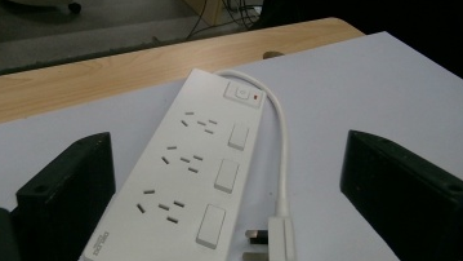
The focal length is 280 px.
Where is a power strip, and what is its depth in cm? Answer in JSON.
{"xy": [160, 242], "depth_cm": 18.1}
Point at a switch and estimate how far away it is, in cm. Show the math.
Location: (213, 217)
Edges: (204, 246), (218, 207)
Span in pixels = sqrt((218 - 204)^2 + (246 - 207)^2) = 41 px
True span ≈ 2.9 cm
Distance from the camera = focal length * true span / span in pixels = 280 * 2.9 / 41 = 19.8 cm
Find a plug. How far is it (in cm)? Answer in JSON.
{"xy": [276, 237], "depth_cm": 18.7}
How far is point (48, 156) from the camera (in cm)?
23.8
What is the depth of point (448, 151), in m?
0.322
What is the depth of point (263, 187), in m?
0.251
